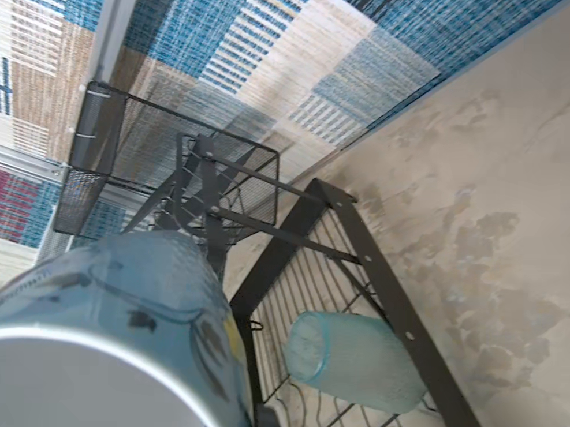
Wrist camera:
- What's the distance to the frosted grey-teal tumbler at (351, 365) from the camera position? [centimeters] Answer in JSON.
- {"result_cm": 34.3}
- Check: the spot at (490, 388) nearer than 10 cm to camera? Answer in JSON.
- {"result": false}
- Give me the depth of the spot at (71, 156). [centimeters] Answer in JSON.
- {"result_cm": 68.7}
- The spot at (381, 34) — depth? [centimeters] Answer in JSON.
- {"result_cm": 48.8}
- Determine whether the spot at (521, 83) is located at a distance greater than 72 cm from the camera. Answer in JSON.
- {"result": false}
